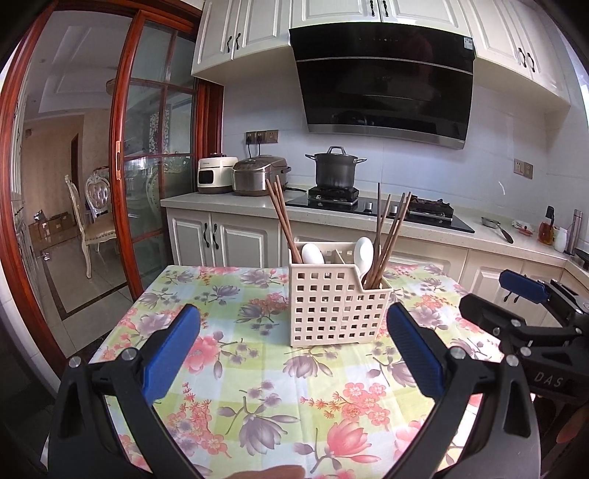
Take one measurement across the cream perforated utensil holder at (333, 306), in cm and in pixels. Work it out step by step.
Real size ≈ 16.0 cm
Opposite edges: (339, 242), (342, 343)
Apparent size = √((342 - 339)² + (343 - 242)²) = 101 px
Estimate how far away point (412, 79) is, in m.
0.764
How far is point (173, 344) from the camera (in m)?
0.082
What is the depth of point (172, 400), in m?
0.209
